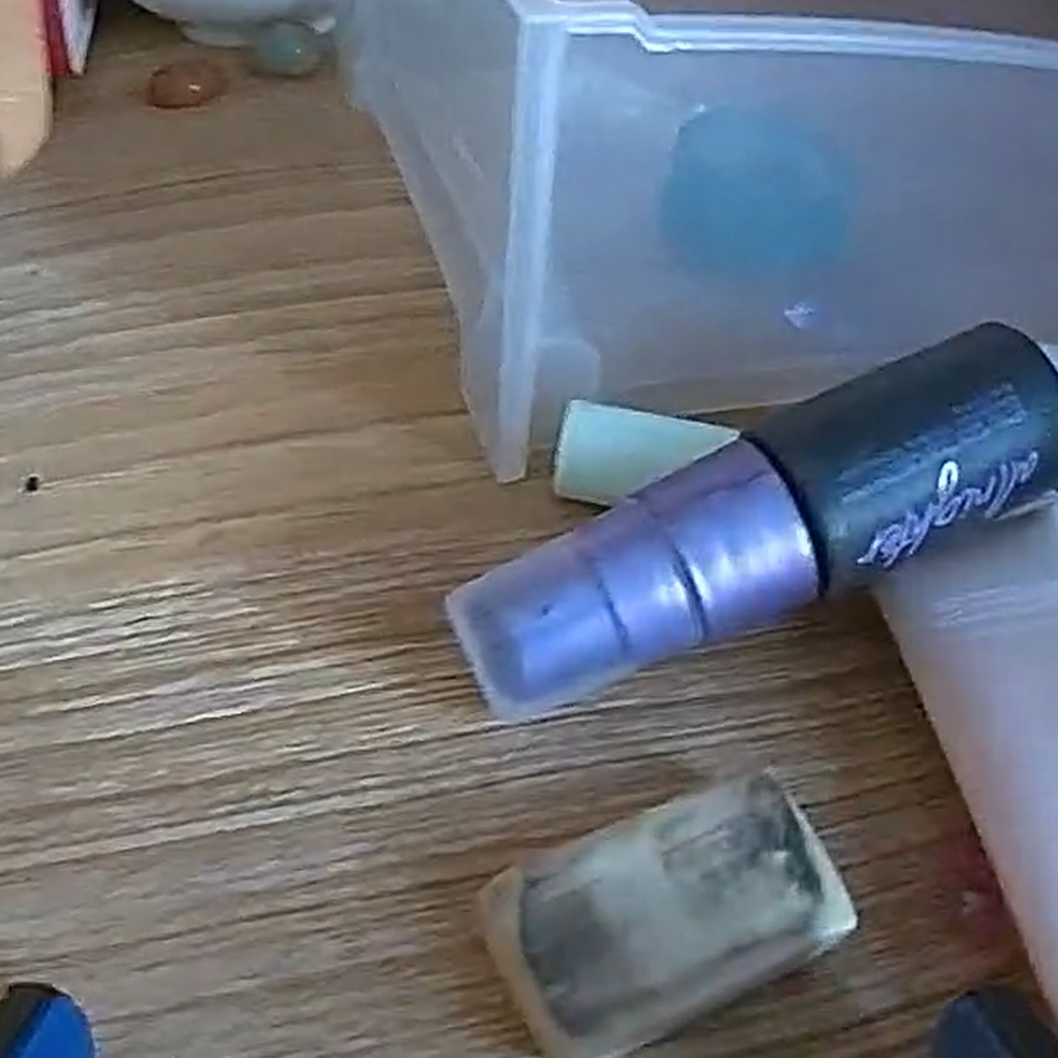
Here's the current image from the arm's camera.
Taking min over x of the image's centre point and the purple spray bottle located at 768,548, which would be picked, the centre or the object?
(A) the centre
(B) the object
A
On which side should I place a label so it stays clear of the purple spray bottle located at 768,548, right or left?
(A) left
(B) right
A
